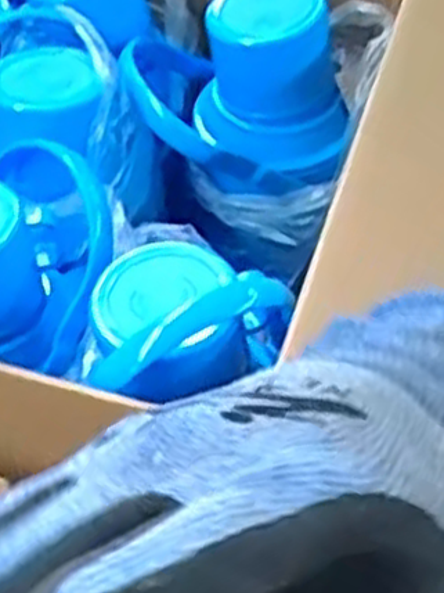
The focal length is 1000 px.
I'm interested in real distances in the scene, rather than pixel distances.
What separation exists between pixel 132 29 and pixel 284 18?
0.15 metres

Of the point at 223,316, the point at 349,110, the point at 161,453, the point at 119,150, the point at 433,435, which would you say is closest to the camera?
the point at 161,453

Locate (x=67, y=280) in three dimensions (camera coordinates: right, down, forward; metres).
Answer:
(-0.125, -0.012, 0.806)

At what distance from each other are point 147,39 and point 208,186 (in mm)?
146

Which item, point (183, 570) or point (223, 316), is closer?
point (183, 570)

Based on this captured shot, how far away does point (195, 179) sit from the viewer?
37.87 inches

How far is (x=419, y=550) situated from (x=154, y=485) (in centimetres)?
4.8

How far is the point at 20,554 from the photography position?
0.520 ft

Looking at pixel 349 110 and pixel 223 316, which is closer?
pixel 223 316

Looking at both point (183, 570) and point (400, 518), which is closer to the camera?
point (183, 570)

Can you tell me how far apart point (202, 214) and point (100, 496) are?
831mm

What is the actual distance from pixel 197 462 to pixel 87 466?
25mm

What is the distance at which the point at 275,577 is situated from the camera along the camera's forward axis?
0.500 feet

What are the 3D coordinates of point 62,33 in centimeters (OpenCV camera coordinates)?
(-13.6, -22.2, 86.4)

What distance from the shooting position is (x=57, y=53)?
0.85 meters

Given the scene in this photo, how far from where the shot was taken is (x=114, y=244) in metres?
0.78

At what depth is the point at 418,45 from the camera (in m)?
1.01

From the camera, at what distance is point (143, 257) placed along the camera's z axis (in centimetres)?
69.4

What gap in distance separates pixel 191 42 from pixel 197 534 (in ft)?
2.91

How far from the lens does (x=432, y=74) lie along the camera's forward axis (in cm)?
103.2

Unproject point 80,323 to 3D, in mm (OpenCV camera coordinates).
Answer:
(-107, 21, 757)

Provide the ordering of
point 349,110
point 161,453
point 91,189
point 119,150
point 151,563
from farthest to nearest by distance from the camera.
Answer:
point 349,110 > point 119,150 > point 91,189 > point 161,453 > point 151,563

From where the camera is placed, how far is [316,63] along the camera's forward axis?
0.88 meters
